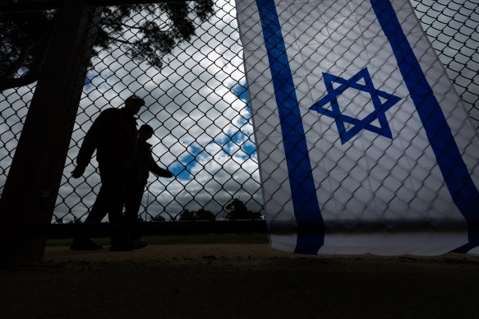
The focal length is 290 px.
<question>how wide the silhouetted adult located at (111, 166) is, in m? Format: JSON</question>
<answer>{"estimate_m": 0.60}</answer>
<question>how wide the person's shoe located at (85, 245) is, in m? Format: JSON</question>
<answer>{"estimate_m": 0.13}</answer>
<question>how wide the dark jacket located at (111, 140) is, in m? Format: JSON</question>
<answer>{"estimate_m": 0.56}</answer>
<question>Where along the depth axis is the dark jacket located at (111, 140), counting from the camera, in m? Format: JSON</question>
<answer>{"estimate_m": 2.96}</answer>
